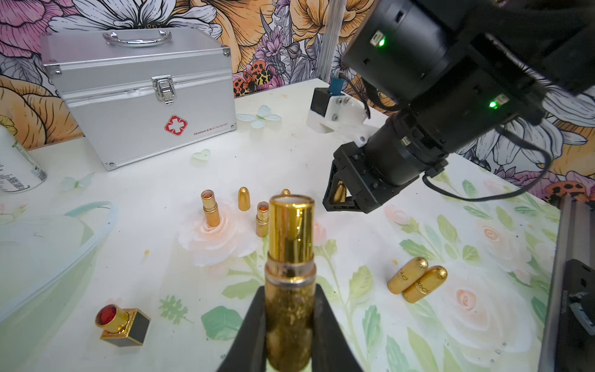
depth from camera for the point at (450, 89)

Close to 15.4 centimetres.

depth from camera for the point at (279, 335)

Close to 6.8 centimetres.

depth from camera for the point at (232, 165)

Close to 41.6 centimetres.

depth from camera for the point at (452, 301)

Close to 28.4 centimetres.

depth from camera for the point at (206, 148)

Close to 44.1 centimetres.

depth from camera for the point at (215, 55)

Close to 37.6 centimetres.

